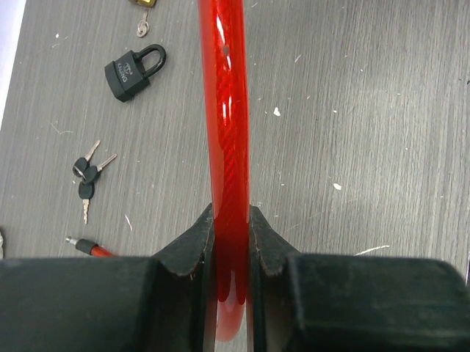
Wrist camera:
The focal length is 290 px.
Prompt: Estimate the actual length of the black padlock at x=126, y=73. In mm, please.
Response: 88 millimeters

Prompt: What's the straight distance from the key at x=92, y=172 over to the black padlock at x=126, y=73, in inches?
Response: 5.8 inches

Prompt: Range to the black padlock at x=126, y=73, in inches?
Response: 15.1 inches

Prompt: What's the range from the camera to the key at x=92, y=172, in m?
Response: 0.411 meters

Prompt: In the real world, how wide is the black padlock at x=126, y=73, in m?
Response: 0.052 meters

